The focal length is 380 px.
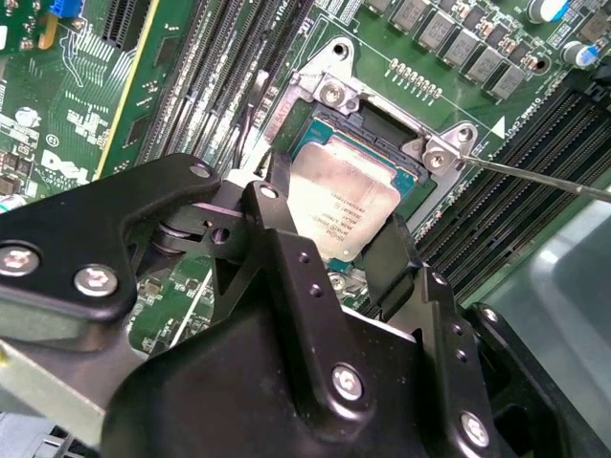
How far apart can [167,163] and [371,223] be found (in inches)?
3.29

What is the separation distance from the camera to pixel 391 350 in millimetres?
88

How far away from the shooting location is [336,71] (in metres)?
0.13

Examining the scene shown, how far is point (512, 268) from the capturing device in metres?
0.17

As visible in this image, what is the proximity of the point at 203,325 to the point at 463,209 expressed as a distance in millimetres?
141

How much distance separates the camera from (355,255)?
0.537ft

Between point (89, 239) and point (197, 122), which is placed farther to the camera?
point (197, 122)

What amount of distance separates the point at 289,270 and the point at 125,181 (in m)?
0.04

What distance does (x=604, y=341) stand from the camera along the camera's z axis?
0.421 ft

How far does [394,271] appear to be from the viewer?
0.446 ft

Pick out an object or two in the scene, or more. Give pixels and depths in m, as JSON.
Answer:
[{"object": "socket", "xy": [382, 124], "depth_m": 0.143}, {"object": "cpu", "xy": [346, 202], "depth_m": 0.149}]

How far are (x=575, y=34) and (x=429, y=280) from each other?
0.10 meters

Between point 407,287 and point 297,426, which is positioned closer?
point 297,426

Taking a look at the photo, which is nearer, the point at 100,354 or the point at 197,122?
the point at 100,354

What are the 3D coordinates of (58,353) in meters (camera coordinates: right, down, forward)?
(-0.040, 0.020, 0.060)

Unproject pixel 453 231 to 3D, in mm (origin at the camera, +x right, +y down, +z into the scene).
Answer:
(64, 1, 163)

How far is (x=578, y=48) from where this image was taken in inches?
4.77

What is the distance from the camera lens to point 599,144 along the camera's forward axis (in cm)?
14.0
